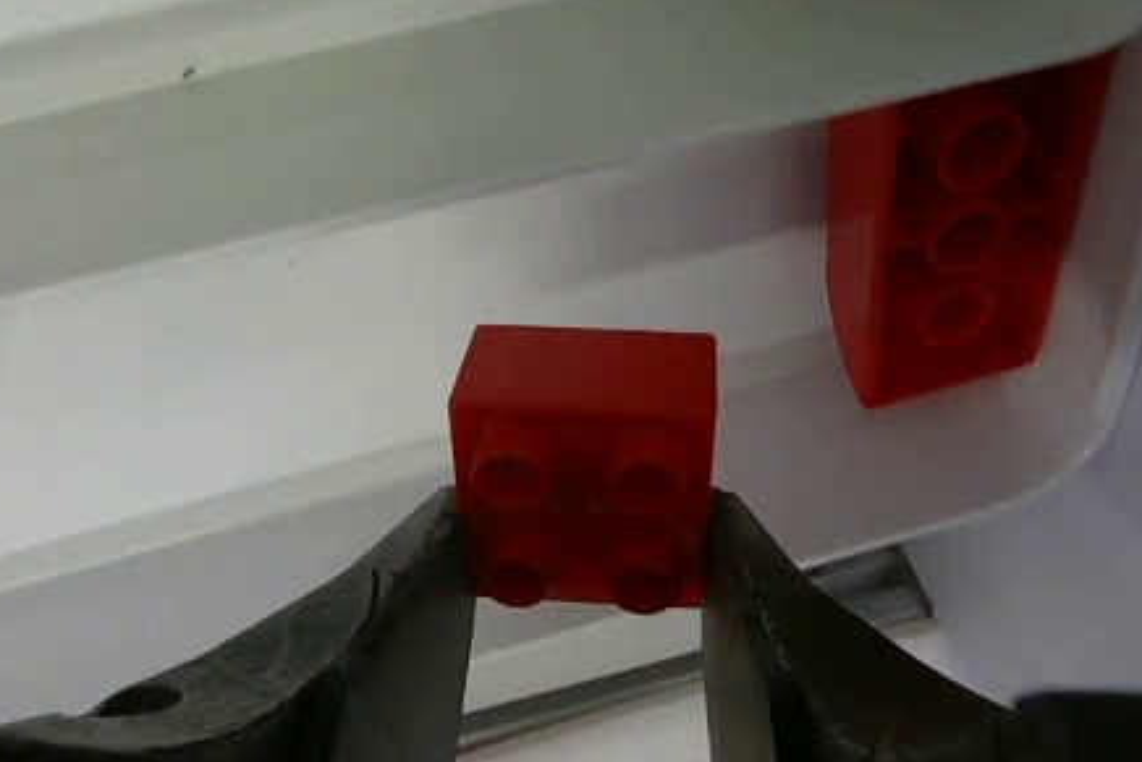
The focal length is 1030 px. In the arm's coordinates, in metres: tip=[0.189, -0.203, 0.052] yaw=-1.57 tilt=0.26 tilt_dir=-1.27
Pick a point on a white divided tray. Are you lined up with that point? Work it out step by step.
White divided tray: at (87, 328)
Where the gripper would land: (586, 509)
Gap right in the picture: about -0.068 m
Gap up in the picture: about 0.016 m
Picture right, in the arm's axes = (cos(yaw), sin(yaw)) = (cos(-1.57), sin(-1.57)) = (0.001, -1.000)
Picture up, in the arm's axes = (-sin(yaw), cos(yaw)) = (1.000, 0.001)
Move = gap right * picture right + gap up * picture up = -0.068 * (0.001, -1.000) + 0.016 * (1.000, 0.001) = (0.016, 0.068) m
New position = tip + move = (0.189, -0.203) + (0.016, 0.068) = (0.205, -0.135) m
Length of the move = sqrt(0.016^2 + 0.068^2) = 0.070 m
Lined up (within 0.02 m)? 0.070 >= 0.02, so no
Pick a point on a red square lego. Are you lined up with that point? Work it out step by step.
Red square lego: at (582, 428)
Where the gripper would land: (586, 509)
Gap right in the picture: about -0.002 m
Gap up in the picture: about 0.028 m
Picture right, in the arm's axes = (cos(yaw), sin(yaw)) = (cos(-1.57), sin(-1.57)) = (0.001, -1.000)
Picture up, in the arm's axes = (-sin(yaw), cos(yaw)) = (1.000, 0.001)
Move = gap right * picture right + gap up * picture up = -0.002 * (0.001, -1.000) + 0.028 * (1.000, 0.001) = (0.028, 0.002) m
New position = tip + move = (0.189, -0.203) + (0.028, 0.002) = (0.217, -0.201) m
Length of the move = sqrt(0.028^2 + 0.002^2) = 0.028 m
Lined up (within 0.02 m)? 0.028 >= 0.02, so no
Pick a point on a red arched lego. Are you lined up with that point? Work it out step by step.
Red arched lego: at (954, 189)
Where the gripper would land: (586, 509)
Gap right in the picture: about 0.060 m
Gap up in the picture: about 0.032 m
Picture right, in the arm's axes = (cos(yaw), sin(yaw)) = (cos(-1.57), sin(-1.57)) = (0.001, -1.000)
Picture up, in the arm's axes = (-sin(yaw), cos(yaw)) = (1.000, 0.001)
Move = gap right * picture right + gap up * picture up = 0.060 * (0.001, -1.000) + 0.032 * (1.000, 0.001) = (0.032, -0.060) m
New position = tip + move = (0.189, -0.203) + (0.032, -0.060) = (0.221, -0.263) m
Length of the move = sqrt(0.032^2 + (-0.060)^2) = 0.068 m
Lined up (within 0.02 m)? 0.068 >= 0.02, so no
